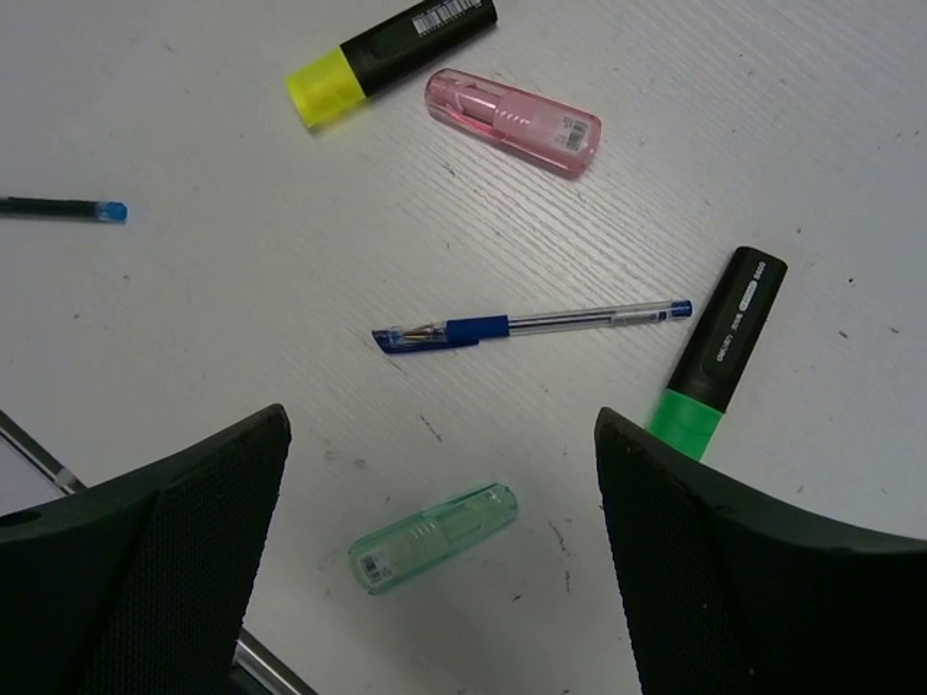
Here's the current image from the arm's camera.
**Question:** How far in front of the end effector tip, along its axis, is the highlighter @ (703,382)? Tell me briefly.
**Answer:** Close to 68 mm.

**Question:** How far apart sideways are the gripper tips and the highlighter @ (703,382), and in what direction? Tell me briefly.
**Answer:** Something like 111 mm right.

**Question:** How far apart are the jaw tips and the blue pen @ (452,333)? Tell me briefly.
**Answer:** About 122 mm from the blue pen @ (452,333).

